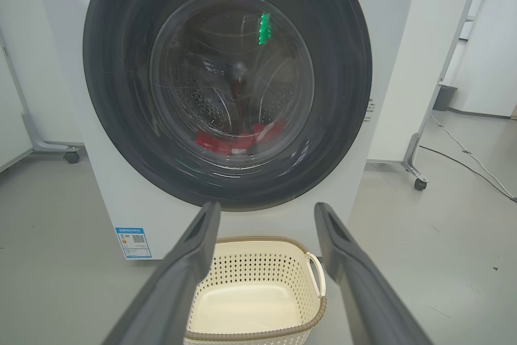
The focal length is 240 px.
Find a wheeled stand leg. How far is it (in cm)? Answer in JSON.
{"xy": [407, 164], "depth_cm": 116.1}
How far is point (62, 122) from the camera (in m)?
0.933
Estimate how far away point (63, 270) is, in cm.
58.4
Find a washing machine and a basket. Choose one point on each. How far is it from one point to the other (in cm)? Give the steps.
Washing machine: pixel (226, 88), depth ≈ 47.5 cm
Basket: pixel (259, 304), depth ≈ 53.9 cm
Gap in the image plane ≈ 47.3 cm
Depth gap = 53.9 - 47.5 = 6.4 cm
Straight-line distance = sqrt(gap in the image plane^2 + depth gap^2) = sqrt(47.3^2 + 6.4^2) = 47.7 cm
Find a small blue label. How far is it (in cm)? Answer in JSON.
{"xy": [132, 238], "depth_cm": 56.4}
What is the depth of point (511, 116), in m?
2.542
